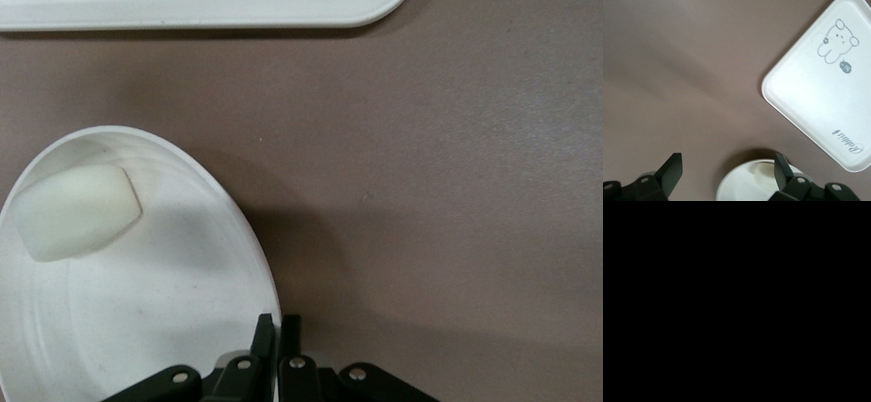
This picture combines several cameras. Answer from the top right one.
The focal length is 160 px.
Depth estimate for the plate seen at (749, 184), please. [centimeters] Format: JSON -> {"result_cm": 35.4}
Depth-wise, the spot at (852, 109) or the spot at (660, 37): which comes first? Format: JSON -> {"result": "spot at (660, 37)"}
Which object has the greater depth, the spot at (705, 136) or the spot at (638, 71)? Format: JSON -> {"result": "spot at (705, 136)"}
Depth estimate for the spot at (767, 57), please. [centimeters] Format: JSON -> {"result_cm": 28.1}
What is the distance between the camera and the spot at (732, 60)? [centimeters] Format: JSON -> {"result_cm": 28.0}
